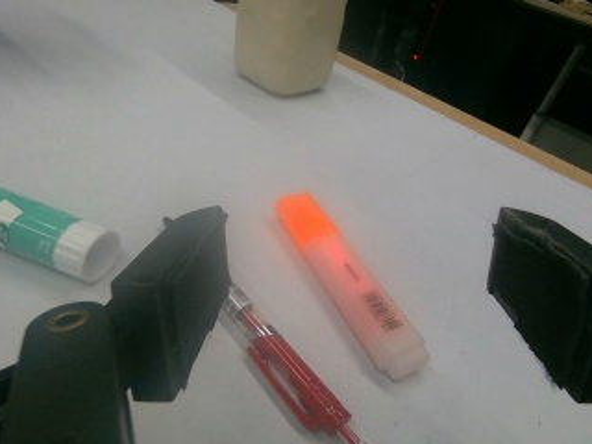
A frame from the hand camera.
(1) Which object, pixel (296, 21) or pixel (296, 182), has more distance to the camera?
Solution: Pixel (296, 21).
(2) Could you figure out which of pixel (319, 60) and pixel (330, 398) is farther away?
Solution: Pixel (319, 60).
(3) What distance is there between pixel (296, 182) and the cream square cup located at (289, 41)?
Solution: Approx. 151mm.
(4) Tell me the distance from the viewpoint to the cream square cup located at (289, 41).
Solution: Approx. 357mm.
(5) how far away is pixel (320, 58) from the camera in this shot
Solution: Approx. 389mm.
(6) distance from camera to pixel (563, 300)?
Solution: Approx. 71mm.
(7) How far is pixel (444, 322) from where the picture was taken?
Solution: Approx. 208mm.
